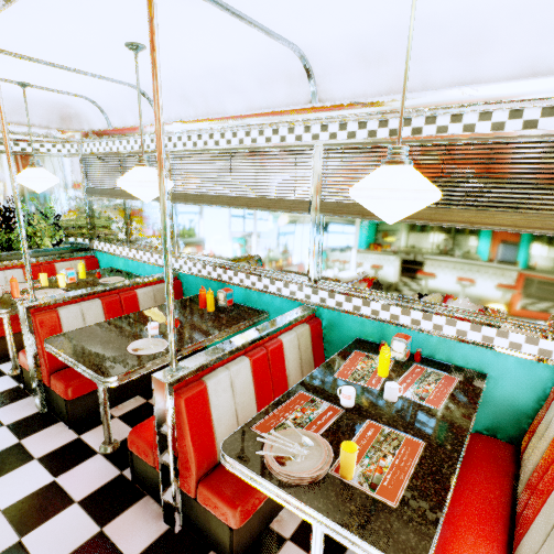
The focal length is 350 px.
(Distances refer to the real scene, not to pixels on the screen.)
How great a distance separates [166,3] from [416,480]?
2.74 metres

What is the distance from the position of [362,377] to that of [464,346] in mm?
818

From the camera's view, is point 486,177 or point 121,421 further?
point 121,421

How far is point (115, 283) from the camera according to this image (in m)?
3.87

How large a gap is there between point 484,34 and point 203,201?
2.78 metres

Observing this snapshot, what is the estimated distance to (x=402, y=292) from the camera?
2.79 meters

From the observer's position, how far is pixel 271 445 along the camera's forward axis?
1679mm

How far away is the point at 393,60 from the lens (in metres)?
2.33

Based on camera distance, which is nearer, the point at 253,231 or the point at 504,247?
the point at 504,247

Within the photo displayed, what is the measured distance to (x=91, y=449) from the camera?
2.96 metres

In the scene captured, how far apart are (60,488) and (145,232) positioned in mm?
3040

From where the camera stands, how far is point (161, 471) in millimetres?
2215

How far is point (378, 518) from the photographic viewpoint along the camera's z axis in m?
1.37

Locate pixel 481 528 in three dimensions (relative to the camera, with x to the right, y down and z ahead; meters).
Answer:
(1.08, 1.33, 1.81)

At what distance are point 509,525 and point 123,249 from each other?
16.5ft

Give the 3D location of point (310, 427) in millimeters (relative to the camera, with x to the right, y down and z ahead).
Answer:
(181, 821, 1894)

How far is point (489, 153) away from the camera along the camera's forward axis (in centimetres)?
223

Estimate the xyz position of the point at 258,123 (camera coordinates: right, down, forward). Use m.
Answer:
(-0.16, -1.35, 3.14)

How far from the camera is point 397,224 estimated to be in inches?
107

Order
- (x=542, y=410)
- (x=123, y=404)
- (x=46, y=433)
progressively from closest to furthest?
1. (x=542, y=410)
2. (x=46, y=433)
3. (x=123, y=404)

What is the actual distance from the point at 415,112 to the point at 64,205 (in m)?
5.42

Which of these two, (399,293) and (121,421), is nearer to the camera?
(399,293)

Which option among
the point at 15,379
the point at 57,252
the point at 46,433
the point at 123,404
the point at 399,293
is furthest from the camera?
the point at 57,252
